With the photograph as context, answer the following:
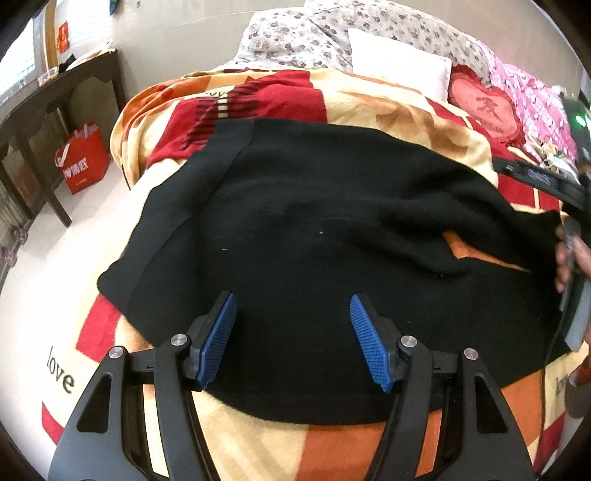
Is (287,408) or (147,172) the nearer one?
(287,408)

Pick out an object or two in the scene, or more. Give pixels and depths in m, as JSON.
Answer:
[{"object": "pants", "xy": [314, 229], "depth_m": 0.160}, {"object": "blanket", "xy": [388, 107], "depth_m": 0.223}]

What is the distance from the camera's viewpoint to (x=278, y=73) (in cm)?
29.2

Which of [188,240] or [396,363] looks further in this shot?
[188,240]

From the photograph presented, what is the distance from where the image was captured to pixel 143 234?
0.14 m

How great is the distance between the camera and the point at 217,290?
0.13m

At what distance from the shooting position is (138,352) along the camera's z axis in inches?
2.66

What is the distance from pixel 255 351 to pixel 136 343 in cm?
8.7

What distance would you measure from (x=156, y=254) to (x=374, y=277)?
14.3 centimetres

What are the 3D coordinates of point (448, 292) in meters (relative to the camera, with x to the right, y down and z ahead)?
(0.115, 0.038, 0.136)

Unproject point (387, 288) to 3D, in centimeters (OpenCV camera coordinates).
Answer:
(6.3, 3.1, 14.0)

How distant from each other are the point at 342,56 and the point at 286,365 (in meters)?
0.88

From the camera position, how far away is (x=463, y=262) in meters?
0.14

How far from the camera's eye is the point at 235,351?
11.3 centimetres

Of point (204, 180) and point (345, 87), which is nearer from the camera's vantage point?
point (204, 180)

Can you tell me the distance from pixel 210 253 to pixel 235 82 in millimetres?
459

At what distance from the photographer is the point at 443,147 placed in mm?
231

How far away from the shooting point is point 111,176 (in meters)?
1.04
